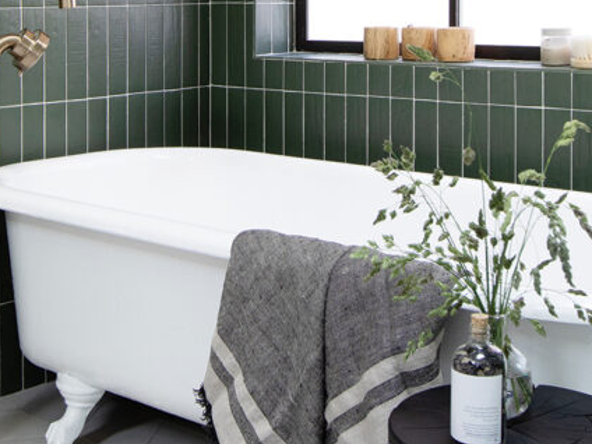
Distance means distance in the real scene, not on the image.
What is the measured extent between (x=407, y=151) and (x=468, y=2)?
5.60ft

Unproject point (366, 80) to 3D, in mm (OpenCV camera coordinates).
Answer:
(214, -430, 3423)

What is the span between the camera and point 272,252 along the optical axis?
2.17 m

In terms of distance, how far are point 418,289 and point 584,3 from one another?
165 cm

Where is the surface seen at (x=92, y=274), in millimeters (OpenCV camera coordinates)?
(-486, 125, 2694)

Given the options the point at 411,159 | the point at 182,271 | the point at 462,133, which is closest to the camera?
the point at 411,159

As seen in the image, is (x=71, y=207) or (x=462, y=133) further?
(x=462, y=133)

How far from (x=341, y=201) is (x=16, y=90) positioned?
97 centimetres

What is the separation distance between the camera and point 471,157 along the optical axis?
1787mm

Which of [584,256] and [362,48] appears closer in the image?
[584,256]

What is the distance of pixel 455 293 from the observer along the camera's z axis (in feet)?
6.00

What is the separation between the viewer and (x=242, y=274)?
2.21 metres

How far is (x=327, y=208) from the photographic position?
10.5 feet

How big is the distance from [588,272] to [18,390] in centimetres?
167

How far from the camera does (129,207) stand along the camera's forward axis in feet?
10.8

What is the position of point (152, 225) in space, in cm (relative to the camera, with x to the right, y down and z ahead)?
(-30, 1, 239)

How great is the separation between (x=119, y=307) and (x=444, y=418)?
3.54ft

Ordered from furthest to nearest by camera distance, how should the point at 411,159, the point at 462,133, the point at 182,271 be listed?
the point at 462,133 > the point at 182,271 > the point at 411,159

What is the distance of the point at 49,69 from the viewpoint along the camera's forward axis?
10.7ft

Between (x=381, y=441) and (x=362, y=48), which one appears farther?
(x=362, y=48)

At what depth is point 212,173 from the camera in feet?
11.2

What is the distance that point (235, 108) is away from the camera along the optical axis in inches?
148

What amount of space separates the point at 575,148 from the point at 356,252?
116 centimetres
